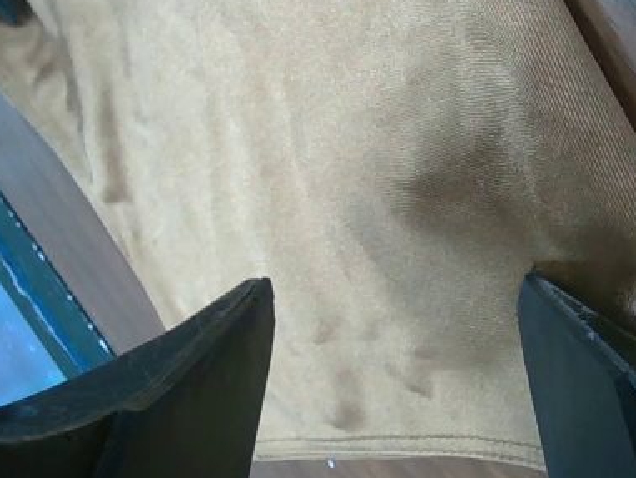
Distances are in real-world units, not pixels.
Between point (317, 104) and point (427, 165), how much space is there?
0.038 meters

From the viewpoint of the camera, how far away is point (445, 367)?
18.0 cm

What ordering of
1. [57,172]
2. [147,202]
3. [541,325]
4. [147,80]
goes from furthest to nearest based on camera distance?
[57,172]
[147,202]
[147,80]
[541,325]

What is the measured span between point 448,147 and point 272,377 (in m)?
0.145

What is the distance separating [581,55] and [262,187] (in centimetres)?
11.6

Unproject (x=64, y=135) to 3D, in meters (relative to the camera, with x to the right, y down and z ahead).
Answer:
(-0.113, -0.047, 0.307)

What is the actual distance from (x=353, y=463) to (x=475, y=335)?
0.365 ft

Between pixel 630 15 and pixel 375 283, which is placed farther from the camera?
pixel 375 283

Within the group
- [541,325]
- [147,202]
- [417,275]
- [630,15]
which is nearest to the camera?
[630,15]

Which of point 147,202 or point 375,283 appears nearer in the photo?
point 375,283

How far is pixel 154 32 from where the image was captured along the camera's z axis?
0.706 feet

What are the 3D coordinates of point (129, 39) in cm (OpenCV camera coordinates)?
(-6.4, -6.8, 22.9)

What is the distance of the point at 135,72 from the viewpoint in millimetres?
237

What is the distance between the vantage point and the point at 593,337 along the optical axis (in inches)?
3.92

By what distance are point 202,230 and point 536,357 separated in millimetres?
151

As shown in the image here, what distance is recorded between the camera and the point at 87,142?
29.2 centimetres

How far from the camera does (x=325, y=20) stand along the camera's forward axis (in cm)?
15.6

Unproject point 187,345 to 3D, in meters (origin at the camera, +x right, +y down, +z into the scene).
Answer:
(-0.020, 0.016, 0.105)

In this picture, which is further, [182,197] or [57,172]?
[57,172]

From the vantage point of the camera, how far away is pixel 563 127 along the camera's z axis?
0.119 meters

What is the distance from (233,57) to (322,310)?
8.0cm

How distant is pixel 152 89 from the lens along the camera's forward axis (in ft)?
0.762

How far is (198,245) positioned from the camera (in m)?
0.261
